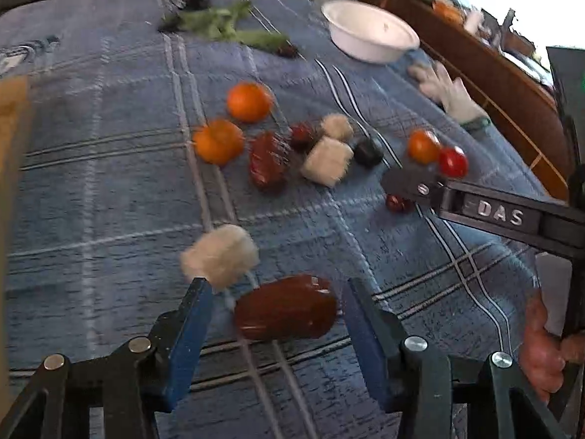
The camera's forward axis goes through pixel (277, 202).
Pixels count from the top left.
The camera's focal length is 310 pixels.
If the camera's axes are x right, y down, z forward, what are the coordinates of the dark red date relative to the camera, in centimeters? Answer: (0.3, 4.6, 12.3)
